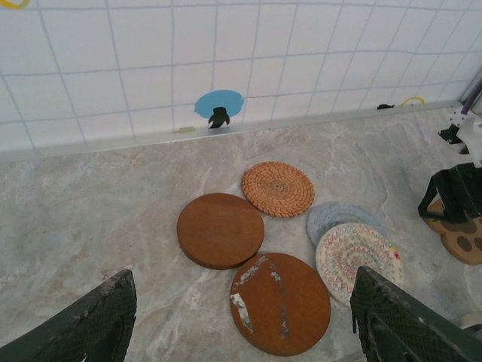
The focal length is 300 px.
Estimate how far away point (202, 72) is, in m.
0.474
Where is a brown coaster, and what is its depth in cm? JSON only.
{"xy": [220, 226], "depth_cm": 37.3}
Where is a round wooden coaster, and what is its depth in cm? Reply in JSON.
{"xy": [280, 299], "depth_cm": 31.7}
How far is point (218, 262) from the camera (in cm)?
34.0
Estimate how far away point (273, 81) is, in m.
0.527
